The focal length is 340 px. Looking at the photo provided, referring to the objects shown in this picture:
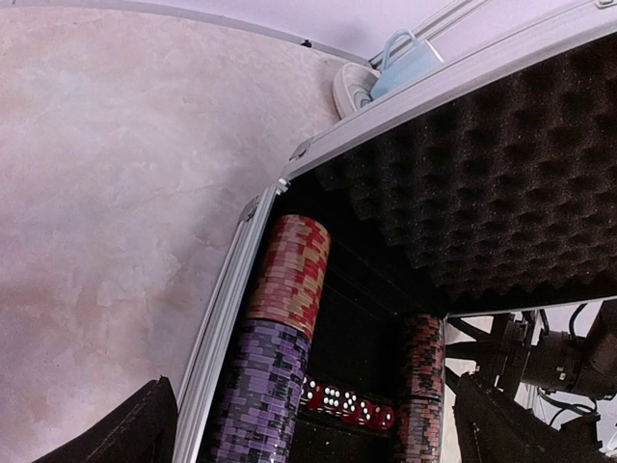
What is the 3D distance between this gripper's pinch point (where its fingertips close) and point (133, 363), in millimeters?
94

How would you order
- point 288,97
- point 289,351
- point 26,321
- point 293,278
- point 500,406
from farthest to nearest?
point 288,97 > point 293,278 > point 289,351 > point 26,321 > point 500,406

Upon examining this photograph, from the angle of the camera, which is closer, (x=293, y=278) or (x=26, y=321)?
(x=26, y=321)

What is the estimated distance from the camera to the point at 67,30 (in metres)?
0.164

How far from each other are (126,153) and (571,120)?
23.2 centimetres

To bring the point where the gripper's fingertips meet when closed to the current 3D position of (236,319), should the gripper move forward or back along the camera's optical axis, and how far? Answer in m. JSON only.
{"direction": "forward", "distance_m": 0.069}

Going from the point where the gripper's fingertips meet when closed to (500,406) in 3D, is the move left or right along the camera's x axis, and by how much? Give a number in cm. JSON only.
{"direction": "right", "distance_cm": 4.7}

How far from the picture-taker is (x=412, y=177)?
0.184m

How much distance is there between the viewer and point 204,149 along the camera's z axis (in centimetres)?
21.8

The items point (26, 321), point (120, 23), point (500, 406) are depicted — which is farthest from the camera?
point (120, 23)

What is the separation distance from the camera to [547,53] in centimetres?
9.3

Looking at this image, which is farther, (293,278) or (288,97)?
(288,97)

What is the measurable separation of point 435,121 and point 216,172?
0.461 ft

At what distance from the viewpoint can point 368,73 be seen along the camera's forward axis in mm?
454

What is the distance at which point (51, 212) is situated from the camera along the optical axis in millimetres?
132

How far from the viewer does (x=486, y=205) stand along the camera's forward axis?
0.587 feet

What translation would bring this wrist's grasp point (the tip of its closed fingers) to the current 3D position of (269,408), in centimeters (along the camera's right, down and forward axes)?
(-1.9, 2.8, 4.4)

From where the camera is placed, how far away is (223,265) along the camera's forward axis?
0.194m

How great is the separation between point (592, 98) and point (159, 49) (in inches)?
10.98

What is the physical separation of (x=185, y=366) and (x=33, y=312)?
0.259 ft

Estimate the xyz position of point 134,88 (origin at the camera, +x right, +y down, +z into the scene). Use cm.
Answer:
(-11.7, -9.6, 19.3)

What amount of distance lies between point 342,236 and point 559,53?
0.558ft

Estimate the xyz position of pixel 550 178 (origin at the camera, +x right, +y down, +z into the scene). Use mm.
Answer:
(128, -28, 148)

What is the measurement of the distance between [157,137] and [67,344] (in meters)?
0.134

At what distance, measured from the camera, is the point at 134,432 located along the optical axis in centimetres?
6.9

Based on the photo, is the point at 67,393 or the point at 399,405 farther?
the point at 399,405

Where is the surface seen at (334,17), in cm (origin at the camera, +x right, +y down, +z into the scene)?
(3.5, -30.8, 42.3)
